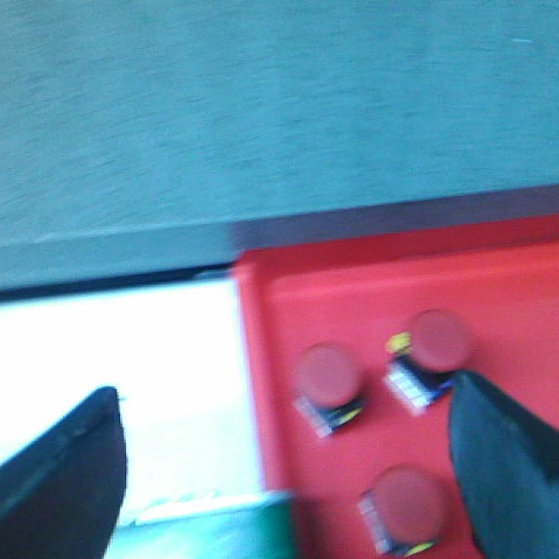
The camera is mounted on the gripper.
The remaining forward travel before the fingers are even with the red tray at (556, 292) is 11.6 in.
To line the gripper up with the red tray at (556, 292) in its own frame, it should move 7.7 in to the right and 3.8 in down.
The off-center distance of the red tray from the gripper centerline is 7.7 in to the right.
